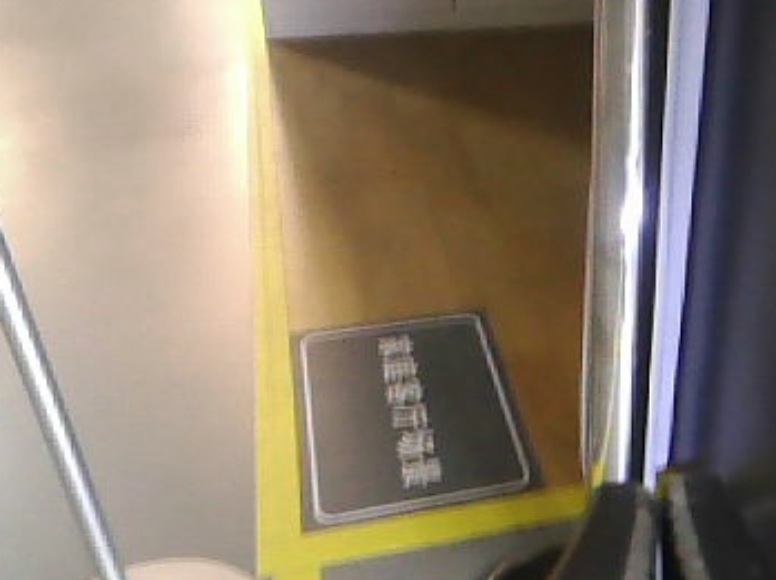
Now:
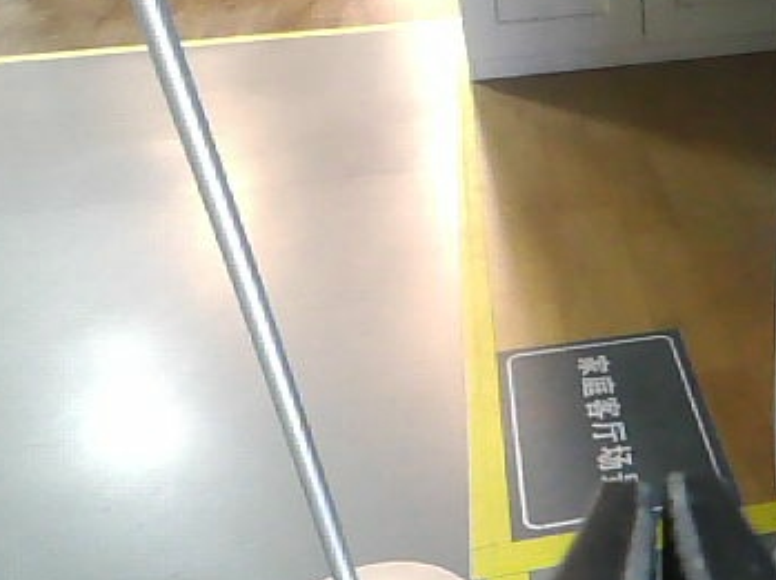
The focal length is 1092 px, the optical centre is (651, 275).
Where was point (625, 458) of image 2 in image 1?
[427, 444]
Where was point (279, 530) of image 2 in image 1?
[38, 527]
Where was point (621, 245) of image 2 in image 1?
[426, 220]
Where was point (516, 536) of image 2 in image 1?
[307, 530]
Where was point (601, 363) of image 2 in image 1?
[404, 343]
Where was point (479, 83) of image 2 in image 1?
[275, 42]
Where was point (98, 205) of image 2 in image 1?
out of view
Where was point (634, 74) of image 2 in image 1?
[444, 41]
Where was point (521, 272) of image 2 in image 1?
[318, 247]
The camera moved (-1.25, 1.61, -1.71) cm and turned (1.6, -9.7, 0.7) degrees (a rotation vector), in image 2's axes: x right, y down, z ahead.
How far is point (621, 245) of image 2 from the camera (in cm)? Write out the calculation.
In image 1: (426, 220)
Lens distortion: small
Without the rotation = (426, 220) rotated by (-1.6, 9.7, -0.7) degrees = (614, 253)
Disparity in y = 253 - 245 = 8 px, too small to triangulate
Depth ≈ 214.3 cm
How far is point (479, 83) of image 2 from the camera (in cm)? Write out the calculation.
In image 1: (275, 42)
Lens distortion: small
Without the rotation = (275, 42) rotated by (-1.6, 9.7, -0.7) degrees = (471, 86)
Disparity in x = 471 - 479 = -8 px, too small to triangulate
Depth ≈ 293.5 cm
